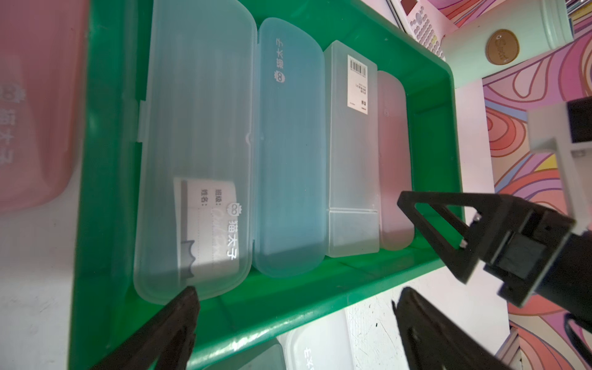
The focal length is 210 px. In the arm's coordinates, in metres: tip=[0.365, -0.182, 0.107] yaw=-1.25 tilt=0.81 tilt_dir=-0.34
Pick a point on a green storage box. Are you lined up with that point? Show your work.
Green storage box: at (358, 279)
Where the gripper would land if it went straight down: (247, 267)
Offset right in the picture ≈ 0.090 m
Offset up in the picture ≈ -0.016 m
Picture right, in the arm's axes = (cos(yaw), sin(yaw)) = (cos(-1.25), sin(-1.25)) = (0.315, -0.949)
Picture up, in the arm's axes = (-sin(yaw), cos(yaw)) = (0.949, 0.315)
Move = offset right × picture right + offset up × picture up = 0.090 × (0.315, -0.949) + (-0.016) × (0.949, 0.315) = (0.013, -0.090) m
New position = tip + move = (0.365, -0.182) + (0.013, -0.090) = (0.378, -0.272) m
Distance to move = √(0.013² + (-0.090)²) = 0.091 m
Lined up (within 0.02 m)? 0.091 ≥ 0.02, so no
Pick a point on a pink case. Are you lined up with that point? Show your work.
Pink case: at (397, 230)
Where the gripper would land if it went straight down: (247, 267)
Offset right in the picture ≈ 0.193 m
Offset up in the picture ≈ 0.017 m
Picture right, in the arm's axes = (cos(yaw), sin(yaw)) = (cos(-1.25), sin(-1.25)) = (0.315, -0.949)
Picture up, in the arm's axes = (-sin(yaw), cos(yaw)) = (0.949, 0.315)
Move = offset right × picture right + offset up × picture up = 0.193 × (0.315, -0.949) + 0.017 × (0.949, 0.315) = (0.077, -0.178) m
New position = tip + move = (0.365, -0.182) + (0.077, -0.178) = (0.442, -0.360) m
Distance to move = √(0.077² + (-0.178)²) = 0.194 m
Lined up (within 0.02 m)? 0.194 ≥ 0.02, so no
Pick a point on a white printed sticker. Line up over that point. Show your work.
White printed sticker: at (356, 68)
Where the gripper would land if it went straight down: (247, 267)
Offset right in the picture ≈ 0.115 m
Offset up in the picture ≈ 0.185 m
Picture right, in the arm's axes = (cos(yaw), sin(yaw)) = (cos(-1.25), sin(-1.25)) = (0.315, -0.949)
Picture up, in the arm's axes = (-sin(yaw), cos(yaw)) = (0.949, 0.315)
Move = offset right × picture right + offset up × picture up = 0.115 × (0.315, -0.949) + 0.185 × (0.949, 0.315) = (0.212, -0.051) m
New position = tip + move = (0.365, -0.182) + (0.212, -0.051) = (0.577, -0.233) m
Distance to move = √(0.212² + (-0.051)²) = 0.218 m
Lined up already (within 0.02 m)? 0.218 ≥ 0.02, so no
